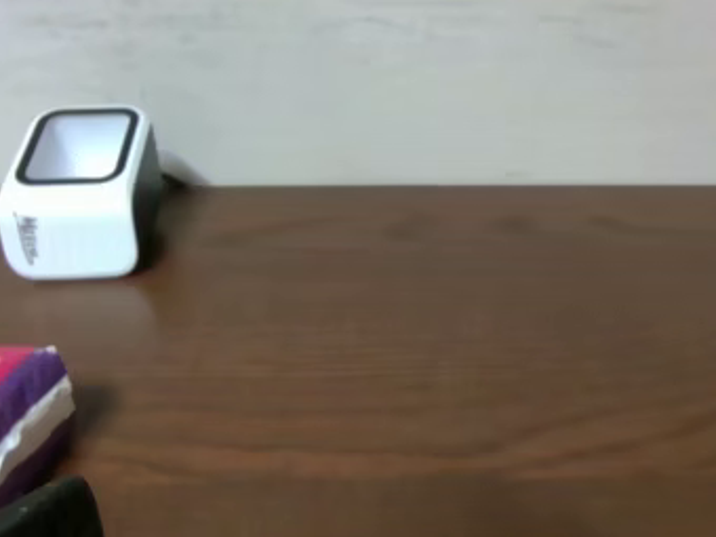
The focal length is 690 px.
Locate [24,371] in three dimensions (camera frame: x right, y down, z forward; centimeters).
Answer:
(-14.4, 4.5, 31.3)

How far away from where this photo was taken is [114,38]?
0.573 m

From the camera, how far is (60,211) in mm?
466

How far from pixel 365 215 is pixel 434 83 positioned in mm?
125

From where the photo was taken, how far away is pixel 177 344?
422 mm

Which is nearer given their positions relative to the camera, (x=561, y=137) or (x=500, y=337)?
(x=500, y=337)

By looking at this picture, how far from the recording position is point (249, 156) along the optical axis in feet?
2.015

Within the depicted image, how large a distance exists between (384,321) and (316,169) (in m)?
0.226

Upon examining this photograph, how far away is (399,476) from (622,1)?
1.382ft

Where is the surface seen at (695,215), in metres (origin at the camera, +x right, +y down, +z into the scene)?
(0.279, -0.044, 0.538)

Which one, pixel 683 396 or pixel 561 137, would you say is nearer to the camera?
pixel 683 396

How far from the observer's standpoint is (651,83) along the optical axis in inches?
21.92

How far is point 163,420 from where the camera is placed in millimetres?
363

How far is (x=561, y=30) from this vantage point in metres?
0.542

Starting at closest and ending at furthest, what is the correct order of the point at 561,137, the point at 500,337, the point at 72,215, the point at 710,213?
the point at 500,337, the point at 72,215, the point at 710,213, the point at 561,137

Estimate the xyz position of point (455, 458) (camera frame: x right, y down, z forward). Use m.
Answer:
(0.048, 0.091, 0.324)

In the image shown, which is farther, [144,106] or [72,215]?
[144,106]

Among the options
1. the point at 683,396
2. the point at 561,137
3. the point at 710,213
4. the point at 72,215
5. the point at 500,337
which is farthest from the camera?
the point at 561,137

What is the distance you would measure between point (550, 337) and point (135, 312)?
26.4 centimetres

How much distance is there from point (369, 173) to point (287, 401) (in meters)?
0.294

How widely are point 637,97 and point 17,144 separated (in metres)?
0.532

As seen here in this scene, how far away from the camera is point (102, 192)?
46.9cm

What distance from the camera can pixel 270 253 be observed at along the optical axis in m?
0.516
